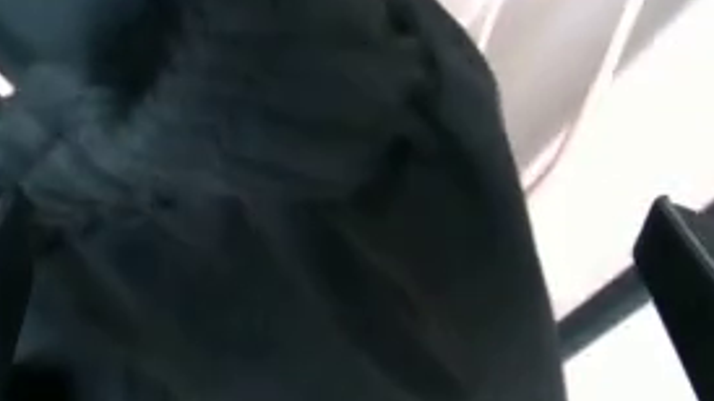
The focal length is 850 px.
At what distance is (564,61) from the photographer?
0.647 metres

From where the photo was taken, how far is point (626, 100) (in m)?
0.642

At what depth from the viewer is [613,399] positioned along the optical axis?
807mm

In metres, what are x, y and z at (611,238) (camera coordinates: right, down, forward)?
(0.218, 0.034, 0.748)

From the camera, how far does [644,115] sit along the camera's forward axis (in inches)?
25.67

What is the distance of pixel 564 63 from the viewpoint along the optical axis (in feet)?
2.126

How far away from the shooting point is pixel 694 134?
2.159ft

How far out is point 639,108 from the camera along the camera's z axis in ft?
2.125

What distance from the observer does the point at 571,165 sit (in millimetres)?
711

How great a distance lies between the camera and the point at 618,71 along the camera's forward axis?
0.634 meters
